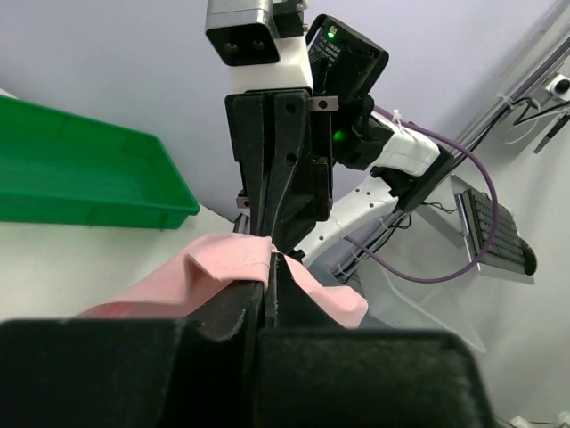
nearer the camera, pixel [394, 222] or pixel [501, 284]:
pixel [394, 222]
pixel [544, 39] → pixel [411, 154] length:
0.477 meters
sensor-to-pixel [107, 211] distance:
0.534 meters
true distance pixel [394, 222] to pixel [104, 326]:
0.828 meters
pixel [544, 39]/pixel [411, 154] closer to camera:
pixel [411, 154]
